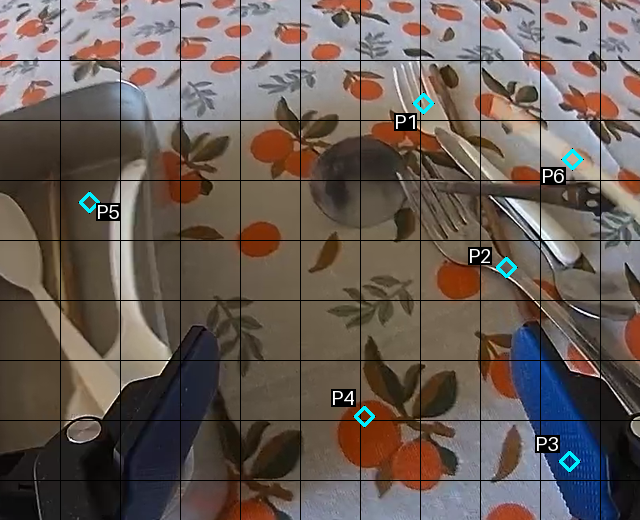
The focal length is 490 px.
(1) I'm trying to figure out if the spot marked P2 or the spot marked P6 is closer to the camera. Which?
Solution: The spot marked P2
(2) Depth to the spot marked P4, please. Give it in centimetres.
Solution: 19 cm
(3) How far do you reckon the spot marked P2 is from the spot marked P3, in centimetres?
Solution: 15 cm
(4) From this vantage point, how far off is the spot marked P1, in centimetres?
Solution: 29 cm
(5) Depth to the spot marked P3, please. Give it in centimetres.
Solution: 8 cm
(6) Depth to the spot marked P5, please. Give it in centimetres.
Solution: 25 cm
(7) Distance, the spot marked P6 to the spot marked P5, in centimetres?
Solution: 28 cm
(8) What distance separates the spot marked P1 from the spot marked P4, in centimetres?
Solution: 19 cm
